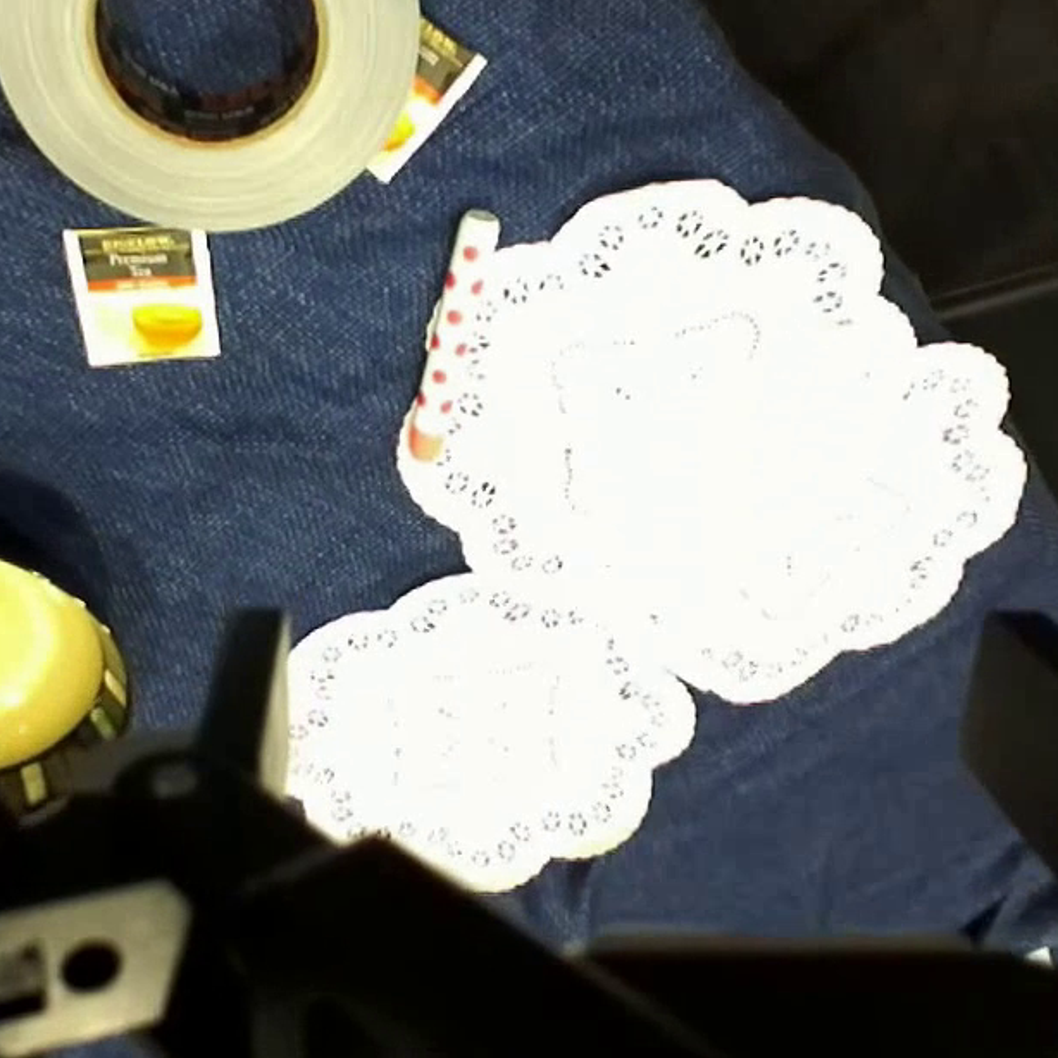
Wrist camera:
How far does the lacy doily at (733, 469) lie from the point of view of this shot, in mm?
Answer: 650 mm
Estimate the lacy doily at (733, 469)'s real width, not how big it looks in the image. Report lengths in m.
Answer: 0.237 m
